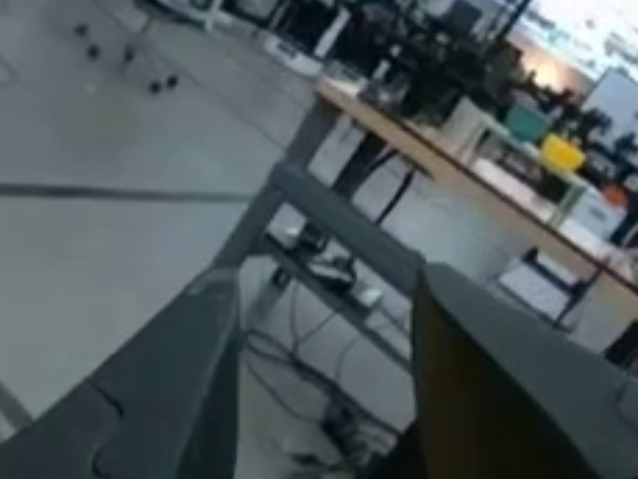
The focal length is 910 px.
**Need depth of the surface at (279, 226) from the camera. Report lengths in cm. Leave out the unit.**
301

**Distance of the surface at (279, 226) relative to the surface at (299, 268)? Report lengths in cm. Leave out the unit.**
19

**What distance is the surface at (188, 146) from the camera at? Report lengths in cm. Leave out the unit.**
417

**Depth to the surface at (129, 446), please. Report lengths in cm. Leave out the unit.**
6

**Range to the surface at (151, 441)? Report lengths in cm. Leave out the unit.**
6

**How far does the camera sit from the surface at (299, 268)? Report lengths in cm. Leave out the unit.**
289

**Compared with the surface at (29, 59), is the surface at (98, 265) farther from the camera? Return a boolean.**
false

**Compute the norm of the vector from the surface at (129, 446) to the surface at (29, 59). Report lengths in cm. Leave out the unit.**
410

